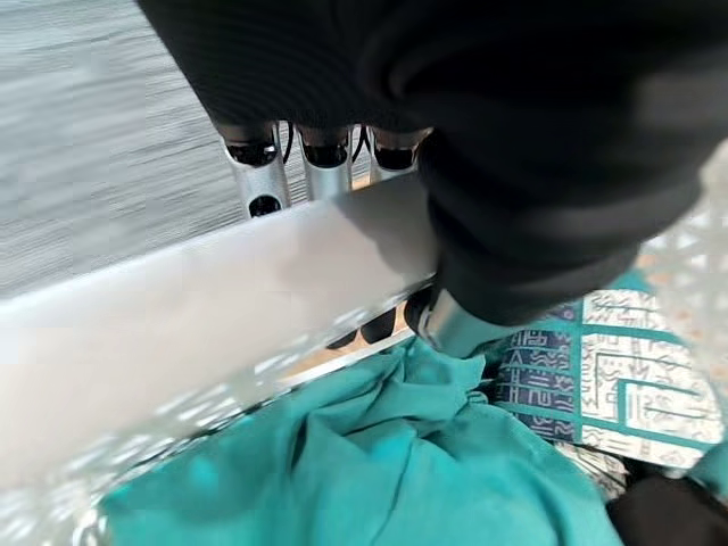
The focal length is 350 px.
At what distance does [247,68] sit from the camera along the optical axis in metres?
0.062

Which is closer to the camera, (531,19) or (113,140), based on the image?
(531,19)

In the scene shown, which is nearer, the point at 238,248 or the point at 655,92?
the point at 655,92

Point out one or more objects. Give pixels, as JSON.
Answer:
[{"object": "teal garment", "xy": [364, 477]}]

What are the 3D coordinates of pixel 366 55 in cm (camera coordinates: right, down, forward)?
(0.0, -3.3, 5.0)

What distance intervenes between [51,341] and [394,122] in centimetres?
7.4

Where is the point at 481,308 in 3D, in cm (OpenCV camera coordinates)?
(2.4, 0.3, 7.7)

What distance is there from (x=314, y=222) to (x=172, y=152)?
677 mm

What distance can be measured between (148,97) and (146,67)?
0.222 feet

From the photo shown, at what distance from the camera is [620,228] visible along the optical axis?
4.9 cm

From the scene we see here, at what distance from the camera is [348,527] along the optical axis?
0.407 feet

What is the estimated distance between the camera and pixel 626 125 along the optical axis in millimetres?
38

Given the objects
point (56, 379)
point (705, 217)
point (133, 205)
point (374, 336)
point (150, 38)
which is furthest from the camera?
point (150, 38)

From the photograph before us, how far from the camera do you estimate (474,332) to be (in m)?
0.087

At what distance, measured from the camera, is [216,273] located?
72mm

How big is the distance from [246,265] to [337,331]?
26 millimetres

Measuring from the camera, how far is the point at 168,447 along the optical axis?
108mm

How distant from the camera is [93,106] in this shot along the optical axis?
1.986ft
